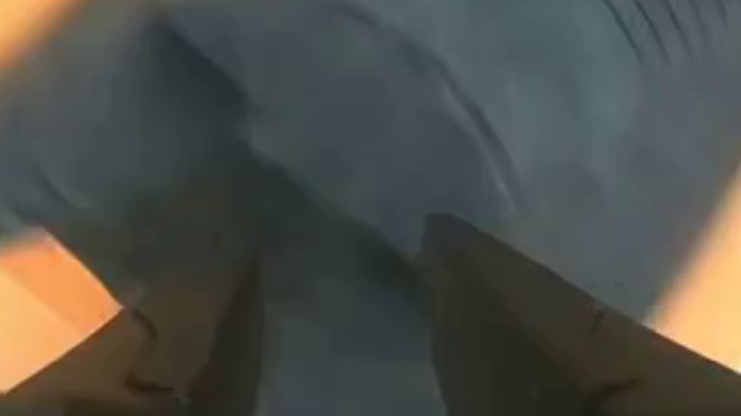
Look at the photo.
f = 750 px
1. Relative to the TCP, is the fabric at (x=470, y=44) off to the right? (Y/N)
Y
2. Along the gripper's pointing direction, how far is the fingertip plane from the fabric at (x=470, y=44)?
around 5.5 cm
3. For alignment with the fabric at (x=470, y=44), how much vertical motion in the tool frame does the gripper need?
1.5 cm up
